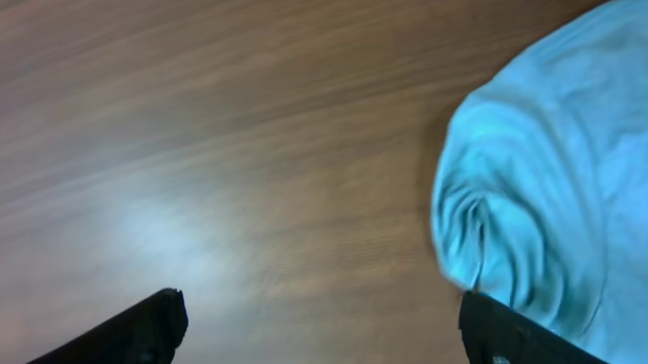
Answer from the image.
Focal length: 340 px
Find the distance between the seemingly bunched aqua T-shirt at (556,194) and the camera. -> Maybe 22.6 cm.
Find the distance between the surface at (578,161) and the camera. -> Maybe 22.7 cm.
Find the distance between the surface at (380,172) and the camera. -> Maybe 27.3 cm.
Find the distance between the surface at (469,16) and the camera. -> Maybe 27.4 cm.
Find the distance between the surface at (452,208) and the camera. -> Maybe 24.6 cm.
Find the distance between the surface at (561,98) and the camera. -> Maybe 23.9 cm.
